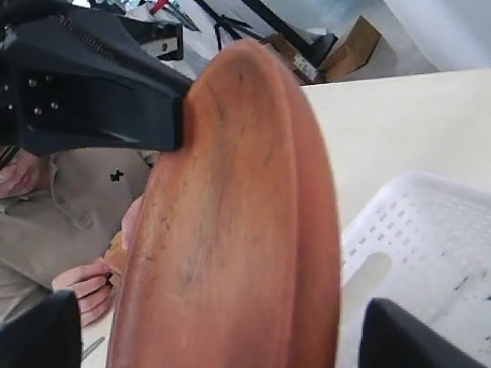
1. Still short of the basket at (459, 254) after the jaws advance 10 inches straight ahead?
No.
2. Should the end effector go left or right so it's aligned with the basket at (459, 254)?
Right.
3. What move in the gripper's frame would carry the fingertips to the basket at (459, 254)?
Right 5.8 inches, down 2.7 inches and forward 7.1 inches.
